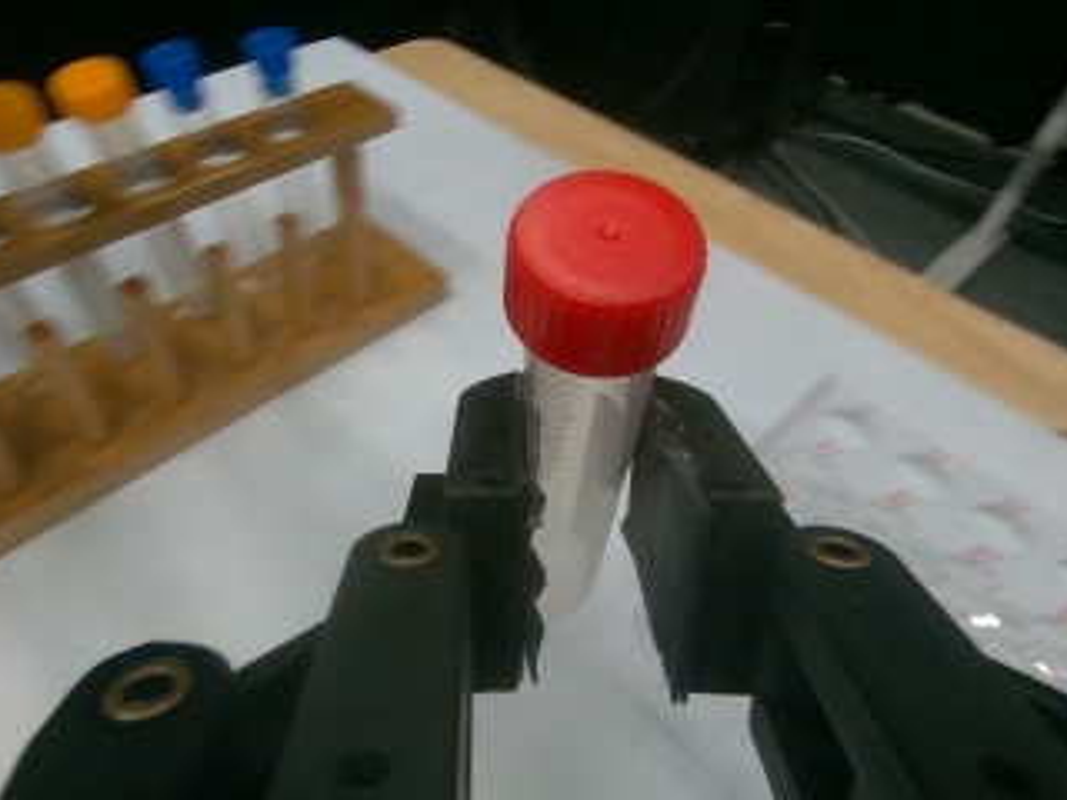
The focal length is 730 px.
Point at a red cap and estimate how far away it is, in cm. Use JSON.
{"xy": [605, 255], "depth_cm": 5.9}
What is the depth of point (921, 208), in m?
1.622
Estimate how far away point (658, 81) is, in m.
1.473
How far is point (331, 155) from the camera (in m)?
0.296
